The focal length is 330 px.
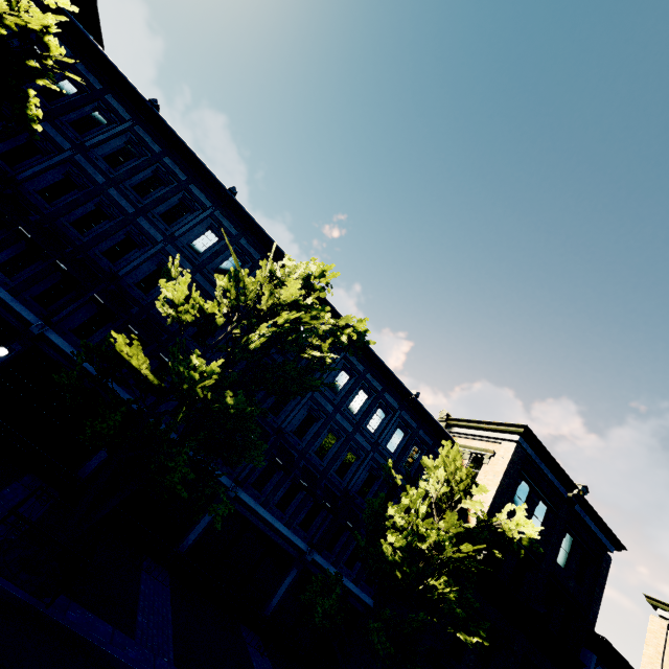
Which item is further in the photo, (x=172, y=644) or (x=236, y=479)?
(x=236, y=479)

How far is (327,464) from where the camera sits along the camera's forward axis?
1738cm

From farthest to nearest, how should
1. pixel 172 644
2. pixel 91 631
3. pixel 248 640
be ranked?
pixel 248 640 > pixel 172 644 > pixel 91 631

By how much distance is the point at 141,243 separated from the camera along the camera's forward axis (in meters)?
15.0

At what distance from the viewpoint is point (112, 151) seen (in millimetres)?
15047

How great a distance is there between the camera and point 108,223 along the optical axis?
573 inches

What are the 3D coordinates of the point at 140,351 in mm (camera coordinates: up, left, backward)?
(-390, 4384, -7562)

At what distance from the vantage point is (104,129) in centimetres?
1505

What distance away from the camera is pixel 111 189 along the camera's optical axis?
14711 millimetres

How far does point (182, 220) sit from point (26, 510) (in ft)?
40.7

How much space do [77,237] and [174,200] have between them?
4.36 m

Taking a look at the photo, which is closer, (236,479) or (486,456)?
(236,479)

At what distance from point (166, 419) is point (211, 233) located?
29.5ft

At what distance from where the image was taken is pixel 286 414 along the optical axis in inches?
667

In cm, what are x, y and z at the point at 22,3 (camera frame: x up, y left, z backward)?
(794, 748, -802)

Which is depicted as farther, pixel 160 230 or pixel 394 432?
pixel 394 432

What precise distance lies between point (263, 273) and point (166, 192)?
312 inches

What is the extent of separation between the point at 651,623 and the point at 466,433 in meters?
18.5

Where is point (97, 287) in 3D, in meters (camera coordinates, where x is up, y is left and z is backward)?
(1.93, 9.83, -13.89)

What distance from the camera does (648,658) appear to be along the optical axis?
21406mm

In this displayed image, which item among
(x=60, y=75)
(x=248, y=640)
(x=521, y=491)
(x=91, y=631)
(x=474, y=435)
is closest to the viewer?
(x=91, y=631)

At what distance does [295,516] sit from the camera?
1617cm

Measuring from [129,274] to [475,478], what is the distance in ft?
66.4
